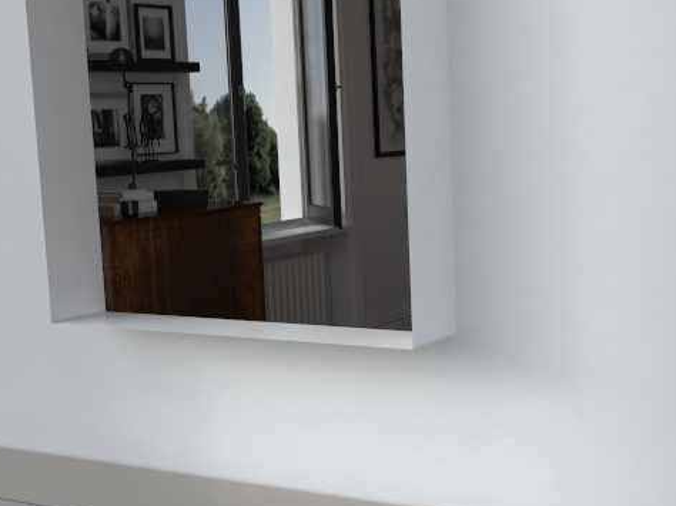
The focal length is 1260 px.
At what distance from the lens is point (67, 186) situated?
5064mm

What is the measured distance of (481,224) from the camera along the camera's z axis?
4.24 meters

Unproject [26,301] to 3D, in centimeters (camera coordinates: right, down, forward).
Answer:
(-133, 21, 550)

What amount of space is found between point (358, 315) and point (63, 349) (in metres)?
3.53

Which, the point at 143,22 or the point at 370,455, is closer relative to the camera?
the point at 370,455

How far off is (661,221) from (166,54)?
3.79 m

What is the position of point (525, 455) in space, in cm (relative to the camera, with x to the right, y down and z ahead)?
(64, 69, 425)

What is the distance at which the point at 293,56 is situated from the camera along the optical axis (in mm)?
8690

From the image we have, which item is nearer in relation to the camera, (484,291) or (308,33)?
(484,291)

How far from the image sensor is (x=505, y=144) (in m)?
4.16

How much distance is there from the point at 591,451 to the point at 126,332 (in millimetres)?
2042

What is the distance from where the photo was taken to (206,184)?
758cm

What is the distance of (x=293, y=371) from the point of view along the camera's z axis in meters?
4.75

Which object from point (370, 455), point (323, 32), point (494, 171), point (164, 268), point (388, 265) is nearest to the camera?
point (494, 171)

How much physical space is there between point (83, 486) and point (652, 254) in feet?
9.06

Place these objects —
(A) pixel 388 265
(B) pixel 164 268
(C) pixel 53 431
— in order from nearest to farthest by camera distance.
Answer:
(C) pixel 53 431, (B) pixel 164 268, (A) pixel 388 265

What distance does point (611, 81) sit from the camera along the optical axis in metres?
3.94

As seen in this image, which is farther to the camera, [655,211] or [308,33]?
[308,33]

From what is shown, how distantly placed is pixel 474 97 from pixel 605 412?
113 centimetres

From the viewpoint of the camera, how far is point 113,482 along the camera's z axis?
534cm

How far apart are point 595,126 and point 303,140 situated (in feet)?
15.8

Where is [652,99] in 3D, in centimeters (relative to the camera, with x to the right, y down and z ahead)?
(97, -47, 387)

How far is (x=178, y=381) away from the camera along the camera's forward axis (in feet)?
16.7
